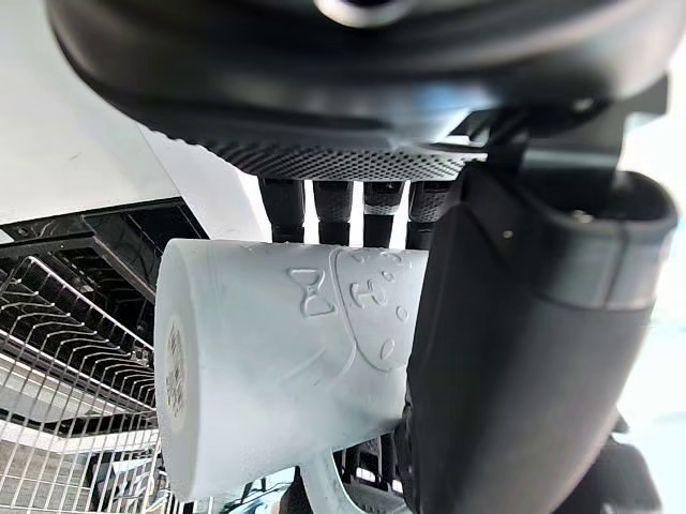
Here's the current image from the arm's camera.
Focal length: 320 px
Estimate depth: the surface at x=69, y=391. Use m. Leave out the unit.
0.475
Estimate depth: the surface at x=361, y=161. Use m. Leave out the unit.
0.077
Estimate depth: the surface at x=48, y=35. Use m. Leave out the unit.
0.142
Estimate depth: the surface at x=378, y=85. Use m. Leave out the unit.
0.043
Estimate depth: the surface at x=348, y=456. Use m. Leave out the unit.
0.095
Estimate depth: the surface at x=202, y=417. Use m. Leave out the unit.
0.068
